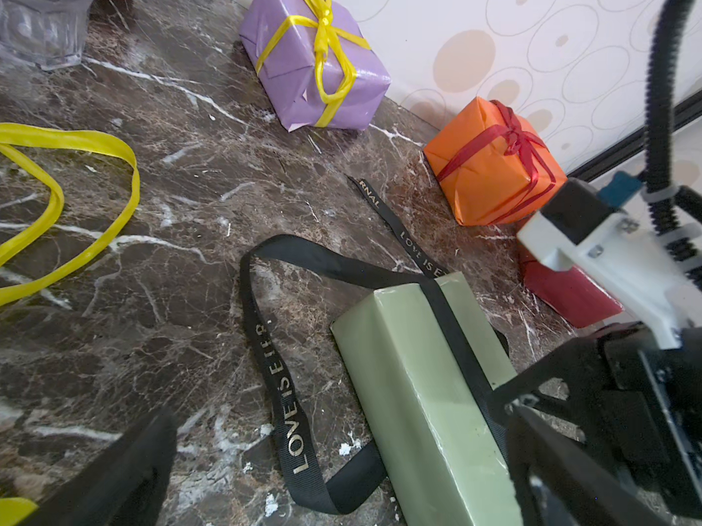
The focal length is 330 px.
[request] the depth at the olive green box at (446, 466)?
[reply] 21.2cm.
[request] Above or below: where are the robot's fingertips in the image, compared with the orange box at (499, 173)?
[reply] Below.
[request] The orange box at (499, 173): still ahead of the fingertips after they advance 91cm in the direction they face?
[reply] No.
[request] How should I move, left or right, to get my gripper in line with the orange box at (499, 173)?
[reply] Right.
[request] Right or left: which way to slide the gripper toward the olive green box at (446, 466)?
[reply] Right.
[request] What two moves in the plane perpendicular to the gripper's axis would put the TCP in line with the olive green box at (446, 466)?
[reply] Right by 6.9cm, then down by 12.9cm.
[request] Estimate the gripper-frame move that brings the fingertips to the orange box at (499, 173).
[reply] Right by 21.6cm, then down by 4.0cm, then forward by 37.1cm.
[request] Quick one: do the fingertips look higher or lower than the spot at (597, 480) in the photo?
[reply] Higher.
